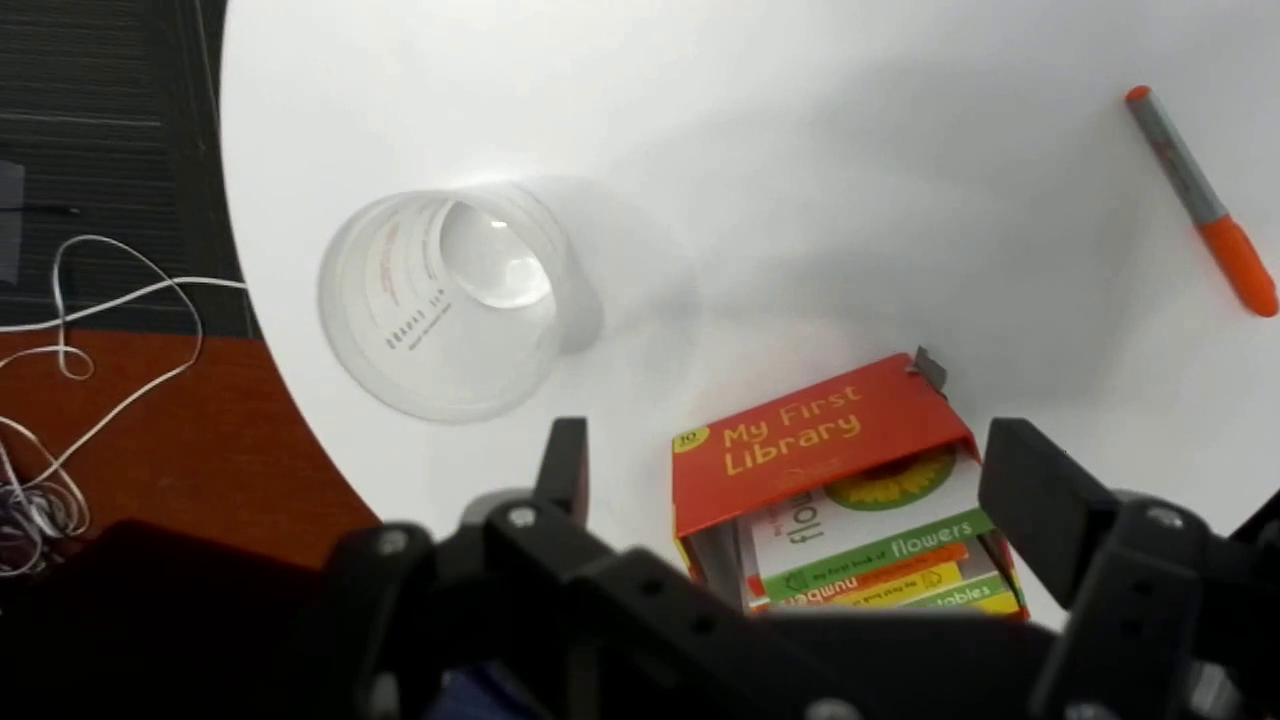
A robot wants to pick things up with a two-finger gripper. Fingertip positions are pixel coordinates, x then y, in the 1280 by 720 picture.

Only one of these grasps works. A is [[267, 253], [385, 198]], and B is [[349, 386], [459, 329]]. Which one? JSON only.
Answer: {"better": "B", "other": "finger_hits_object"}

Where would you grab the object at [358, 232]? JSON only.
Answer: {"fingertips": [[439, 161], [448, 220]]}

